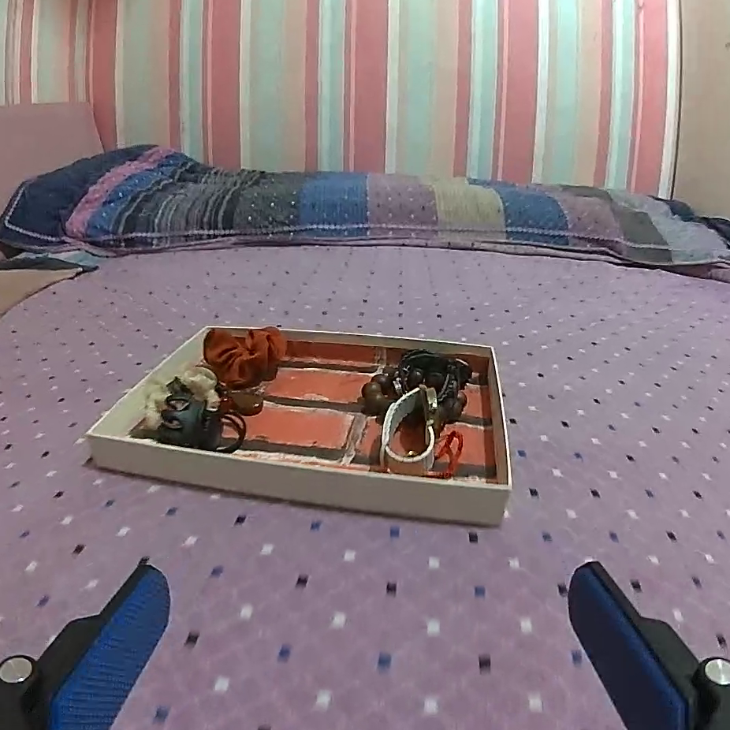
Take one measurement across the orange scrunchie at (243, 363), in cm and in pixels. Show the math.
Physical span ≈ 8.3 cm
Opposite edges: (203, 360), (284, 356)
Span in the image = √((284 - 203)² + (360 - 356)²) = 81 px
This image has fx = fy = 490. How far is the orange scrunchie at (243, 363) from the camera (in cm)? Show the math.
Depth = focal length × physical span / span in the image = 490 × 8.3 / 81 = 50.2 cm
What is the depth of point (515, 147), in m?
1.449
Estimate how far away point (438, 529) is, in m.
0.320
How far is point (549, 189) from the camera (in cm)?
120.8
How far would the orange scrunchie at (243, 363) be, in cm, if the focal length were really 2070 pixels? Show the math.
Depth = focal length × physical span / span in the image = 2070 × 8.3 / 81 = 212.1 cm
